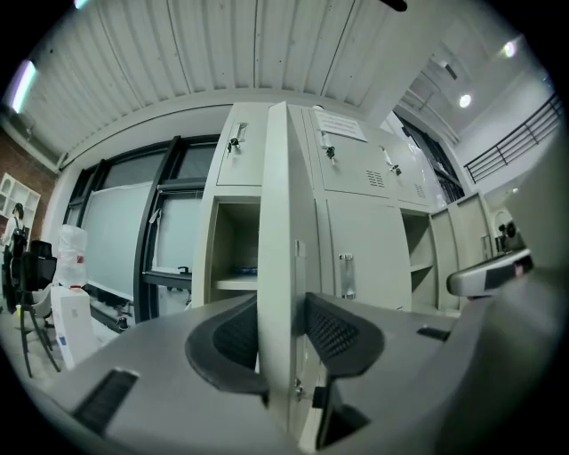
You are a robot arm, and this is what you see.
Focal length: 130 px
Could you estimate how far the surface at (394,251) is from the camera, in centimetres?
33.1 centimetres
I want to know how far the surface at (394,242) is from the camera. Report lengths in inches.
13.4 inches
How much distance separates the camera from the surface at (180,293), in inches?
37.3 inches
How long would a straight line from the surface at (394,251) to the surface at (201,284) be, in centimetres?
51.9 centimetres
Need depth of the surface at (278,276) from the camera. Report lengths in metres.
0.080 metres
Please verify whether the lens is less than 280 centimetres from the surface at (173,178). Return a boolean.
true
